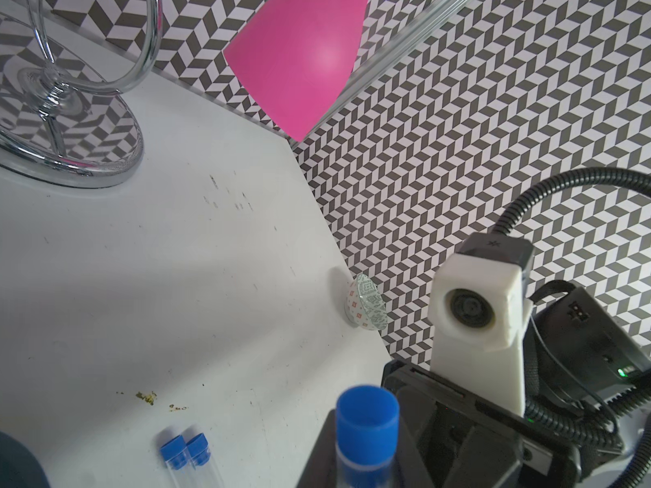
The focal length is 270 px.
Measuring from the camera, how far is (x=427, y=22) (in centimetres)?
59.4

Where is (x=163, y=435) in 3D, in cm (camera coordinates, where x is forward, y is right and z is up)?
(22.3, -13.0, -14.5)

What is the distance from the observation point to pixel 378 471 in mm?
60

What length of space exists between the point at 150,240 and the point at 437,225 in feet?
1.832

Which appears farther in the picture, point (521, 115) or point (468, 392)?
point (521, 115)

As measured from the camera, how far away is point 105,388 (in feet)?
0.691

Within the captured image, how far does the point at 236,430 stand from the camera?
0.270 meters

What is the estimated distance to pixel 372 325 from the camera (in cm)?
51.6

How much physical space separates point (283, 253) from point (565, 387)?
39.5 centimetres

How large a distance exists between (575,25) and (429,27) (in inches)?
10.45

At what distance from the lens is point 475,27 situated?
56.3 cm

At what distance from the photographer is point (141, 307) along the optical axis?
0.258 m

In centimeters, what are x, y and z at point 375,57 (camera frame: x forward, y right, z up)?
(64.5, 11.9, 40.1)

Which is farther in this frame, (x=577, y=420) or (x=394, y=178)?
(x=394, y=178)

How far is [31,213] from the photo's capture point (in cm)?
23.2

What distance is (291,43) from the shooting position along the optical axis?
21.3 centimetres

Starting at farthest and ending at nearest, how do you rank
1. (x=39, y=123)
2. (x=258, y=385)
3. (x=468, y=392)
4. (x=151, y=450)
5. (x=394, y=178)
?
(x=394, y=178) → (x=258, y=385) → (x=39, y=123) → (x=151, y=450) → (x=468, y=392)

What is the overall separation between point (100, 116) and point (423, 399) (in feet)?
1.196

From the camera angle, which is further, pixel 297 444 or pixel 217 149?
pixel 217 149

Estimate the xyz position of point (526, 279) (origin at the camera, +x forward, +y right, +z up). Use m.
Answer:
(0.108, 0.085, -0.014)

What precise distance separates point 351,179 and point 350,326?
35.0 cm

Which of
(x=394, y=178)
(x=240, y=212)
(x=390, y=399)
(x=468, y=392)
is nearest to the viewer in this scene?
(x=390, y=399)

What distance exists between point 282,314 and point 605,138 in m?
0.662
